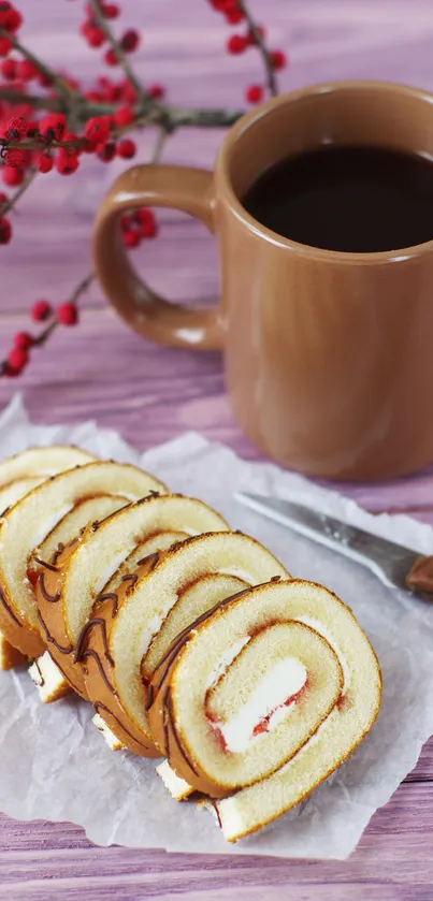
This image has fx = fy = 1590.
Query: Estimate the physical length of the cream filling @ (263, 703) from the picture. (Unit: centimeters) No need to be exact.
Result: 3 centimetres
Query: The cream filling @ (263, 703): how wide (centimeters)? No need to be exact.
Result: 1 centimetre
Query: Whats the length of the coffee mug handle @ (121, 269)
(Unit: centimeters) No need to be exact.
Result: 6 centimetres
